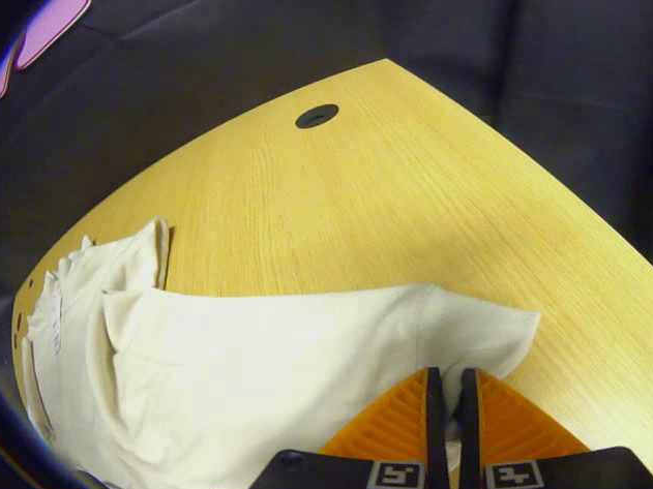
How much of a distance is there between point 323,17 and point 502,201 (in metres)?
0.400

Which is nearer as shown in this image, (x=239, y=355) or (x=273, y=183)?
(x=239, y=355)

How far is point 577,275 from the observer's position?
0.473 ft

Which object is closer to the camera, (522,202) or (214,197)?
(522,202)

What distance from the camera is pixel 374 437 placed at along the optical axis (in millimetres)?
88

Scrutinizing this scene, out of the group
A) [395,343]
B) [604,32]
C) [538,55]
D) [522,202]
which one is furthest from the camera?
[538,55]

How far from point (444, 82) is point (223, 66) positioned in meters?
0.362

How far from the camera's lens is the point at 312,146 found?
0.336 metres

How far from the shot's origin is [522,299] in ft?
0.499

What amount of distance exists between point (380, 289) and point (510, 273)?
0.249ft

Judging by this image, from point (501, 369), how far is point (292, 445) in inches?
4.71

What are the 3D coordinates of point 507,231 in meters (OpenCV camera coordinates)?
(0.110, -0.009, 0.183)

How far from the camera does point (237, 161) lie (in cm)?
37.4

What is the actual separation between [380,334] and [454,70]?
19.97 inches

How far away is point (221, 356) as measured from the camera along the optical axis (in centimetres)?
20.3

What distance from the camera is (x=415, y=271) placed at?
0.192 metres

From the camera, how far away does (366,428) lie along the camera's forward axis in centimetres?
9.4

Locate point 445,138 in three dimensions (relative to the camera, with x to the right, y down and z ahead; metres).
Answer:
(0.100, -0.108, 0.267)

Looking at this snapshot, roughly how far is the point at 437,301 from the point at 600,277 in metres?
0.096

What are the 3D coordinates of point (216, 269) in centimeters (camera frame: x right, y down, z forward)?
(-9.1, 2.3, 26.3)

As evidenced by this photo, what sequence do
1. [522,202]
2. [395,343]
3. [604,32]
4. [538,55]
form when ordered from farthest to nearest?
[538,55]
[604,32]
[522,202]
[395,343]

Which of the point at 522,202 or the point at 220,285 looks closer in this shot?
the point at 522,202

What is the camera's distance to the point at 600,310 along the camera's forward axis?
4.97 inches
